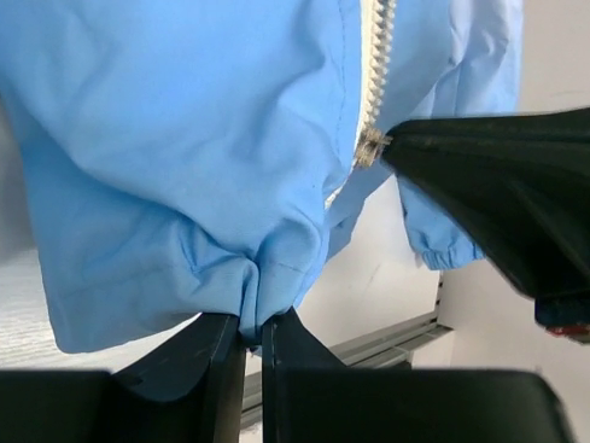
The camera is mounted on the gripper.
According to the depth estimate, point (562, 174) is 134 millimetres from the camera.
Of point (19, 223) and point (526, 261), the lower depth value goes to point (526, 261).
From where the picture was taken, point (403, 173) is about 153 millimetres away.
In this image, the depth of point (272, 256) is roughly 123 millimetres.
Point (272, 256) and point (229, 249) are 11 millimetres apart.
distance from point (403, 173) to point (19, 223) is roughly 172 millimetres
